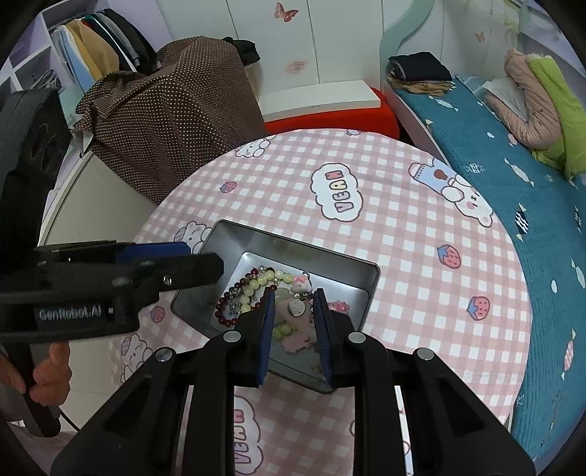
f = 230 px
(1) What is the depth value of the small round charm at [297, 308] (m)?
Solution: Depth: 0.20 m.
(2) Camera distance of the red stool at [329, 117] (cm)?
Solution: Around 96 cm.
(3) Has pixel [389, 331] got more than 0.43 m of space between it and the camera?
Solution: no
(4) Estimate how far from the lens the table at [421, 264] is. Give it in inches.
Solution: Roughly 8 in.
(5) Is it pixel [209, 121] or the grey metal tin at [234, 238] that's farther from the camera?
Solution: It would be pixel [209, 121].
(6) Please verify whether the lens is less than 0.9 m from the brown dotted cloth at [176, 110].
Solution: yes
